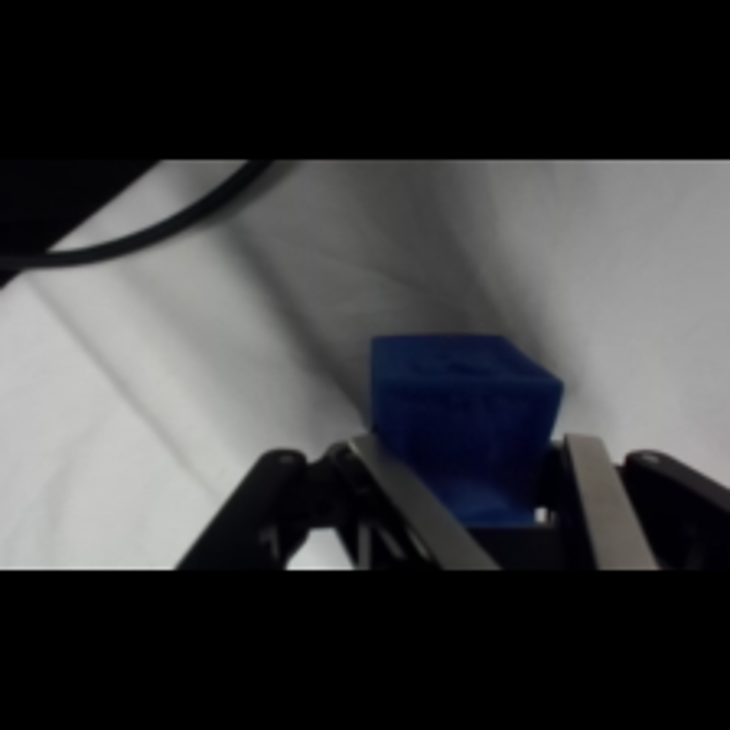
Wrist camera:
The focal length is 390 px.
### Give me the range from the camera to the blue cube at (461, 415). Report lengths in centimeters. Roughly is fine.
About 12 cm.

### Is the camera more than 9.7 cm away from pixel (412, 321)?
Yes.

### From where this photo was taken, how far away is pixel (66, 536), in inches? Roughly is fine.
About 8 in.

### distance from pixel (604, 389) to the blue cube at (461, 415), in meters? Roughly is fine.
About 0.10 m.

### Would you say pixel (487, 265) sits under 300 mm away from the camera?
Yes.

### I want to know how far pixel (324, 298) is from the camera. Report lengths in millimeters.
About 167 mm.

